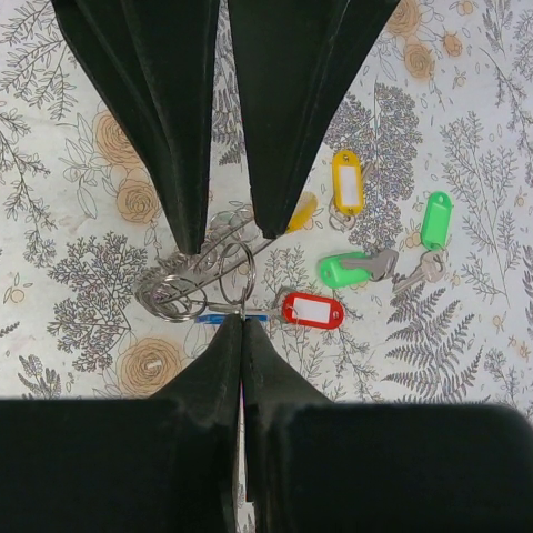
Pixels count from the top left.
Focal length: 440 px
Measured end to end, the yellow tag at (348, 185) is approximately 2 inches.
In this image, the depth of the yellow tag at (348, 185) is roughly 12 inches.
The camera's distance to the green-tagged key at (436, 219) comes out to 13 inches.
